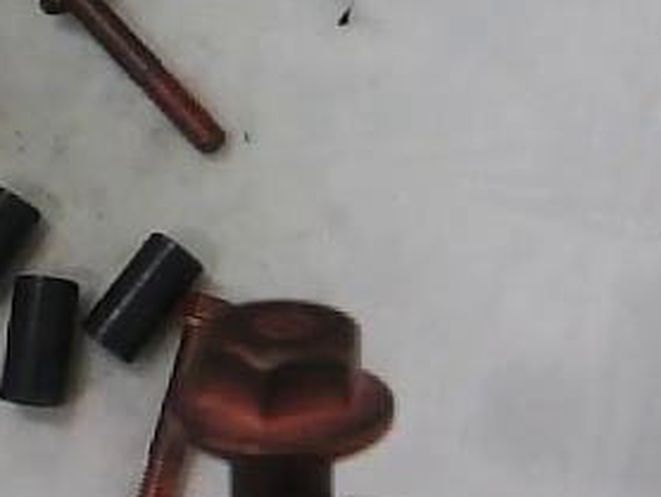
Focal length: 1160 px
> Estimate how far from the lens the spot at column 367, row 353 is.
~329 mm
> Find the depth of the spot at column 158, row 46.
~352 mm
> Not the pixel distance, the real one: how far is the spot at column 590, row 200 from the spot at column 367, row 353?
~77 mm
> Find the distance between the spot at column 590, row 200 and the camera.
~337 mm
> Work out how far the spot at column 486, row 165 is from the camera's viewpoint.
~341 mm
